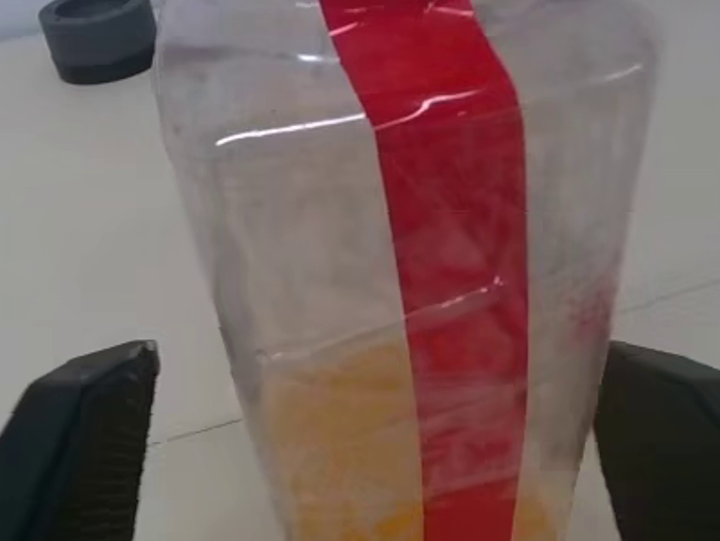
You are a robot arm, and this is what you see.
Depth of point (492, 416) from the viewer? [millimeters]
roughly 77 mm
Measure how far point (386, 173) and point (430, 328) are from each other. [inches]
roughly 0.6 in
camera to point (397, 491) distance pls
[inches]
roughly 3.1 in
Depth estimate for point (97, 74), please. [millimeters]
roughly 435 mm
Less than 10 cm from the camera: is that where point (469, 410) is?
yes
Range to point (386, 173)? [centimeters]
roughly 6.3 cm
